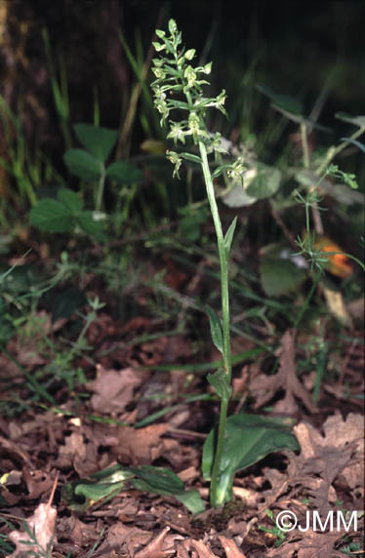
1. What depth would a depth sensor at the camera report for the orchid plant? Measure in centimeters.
approximately 59.4 cm
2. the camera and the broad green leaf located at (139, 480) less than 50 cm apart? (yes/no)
no
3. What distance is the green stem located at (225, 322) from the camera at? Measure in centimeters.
approximately 64.1 cm
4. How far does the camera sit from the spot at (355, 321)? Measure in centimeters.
approximately 90.6 cm
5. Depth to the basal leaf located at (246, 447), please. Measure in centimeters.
approximately 72.3 cm
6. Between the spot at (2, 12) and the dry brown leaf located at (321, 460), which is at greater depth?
the spot at (2, 12)
